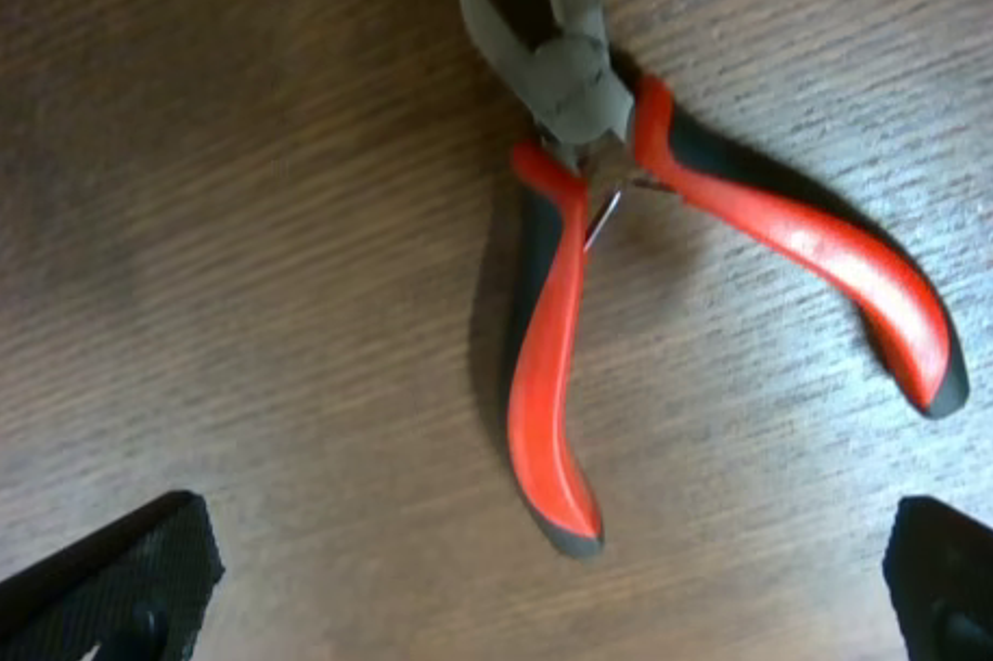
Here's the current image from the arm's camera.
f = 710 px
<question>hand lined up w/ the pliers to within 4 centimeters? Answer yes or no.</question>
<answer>no</answer>
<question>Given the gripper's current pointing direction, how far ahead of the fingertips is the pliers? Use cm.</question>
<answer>2.9 centimeters</answer>
